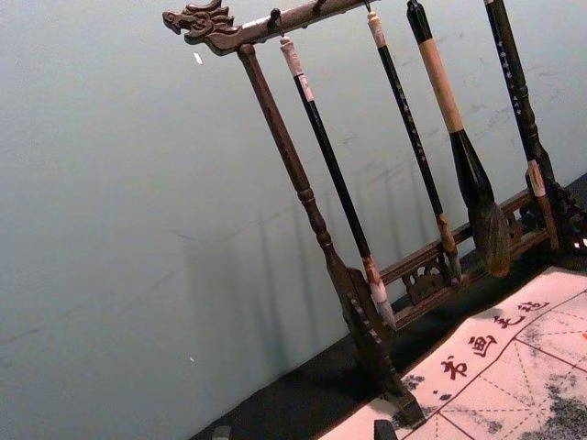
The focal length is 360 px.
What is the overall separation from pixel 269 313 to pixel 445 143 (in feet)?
0.85

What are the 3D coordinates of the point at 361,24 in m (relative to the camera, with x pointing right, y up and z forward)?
(0.066, 0.189, 0.355)

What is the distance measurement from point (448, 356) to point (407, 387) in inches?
1.58

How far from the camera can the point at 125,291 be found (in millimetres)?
301

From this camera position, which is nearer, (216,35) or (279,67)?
(216,35)

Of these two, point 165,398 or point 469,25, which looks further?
point 469,25

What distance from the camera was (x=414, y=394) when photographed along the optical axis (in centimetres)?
25.5

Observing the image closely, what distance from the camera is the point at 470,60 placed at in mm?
416

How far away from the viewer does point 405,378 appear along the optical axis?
0.27 m

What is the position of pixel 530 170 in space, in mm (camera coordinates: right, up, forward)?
(190, 35, 290)

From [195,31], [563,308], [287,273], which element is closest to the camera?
[195,31]

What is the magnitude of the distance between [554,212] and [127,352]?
376mm

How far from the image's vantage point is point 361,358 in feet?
0.83

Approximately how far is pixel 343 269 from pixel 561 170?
40.7 centimetres

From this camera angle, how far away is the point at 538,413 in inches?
8.45

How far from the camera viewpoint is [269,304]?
336mm

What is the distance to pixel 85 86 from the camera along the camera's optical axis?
28.6cm

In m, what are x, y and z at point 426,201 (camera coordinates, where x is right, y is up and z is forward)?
(0.142, 0.014, 0.388)

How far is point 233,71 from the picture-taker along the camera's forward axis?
31.9cm

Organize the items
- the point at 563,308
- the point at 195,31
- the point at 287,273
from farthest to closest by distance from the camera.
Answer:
the point at 287,273, the point at 563,308, the point at 195,31

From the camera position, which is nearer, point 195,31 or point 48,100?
point 195,31

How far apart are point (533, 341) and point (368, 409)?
0.13m

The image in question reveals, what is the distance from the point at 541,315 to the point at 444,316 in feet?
0.23
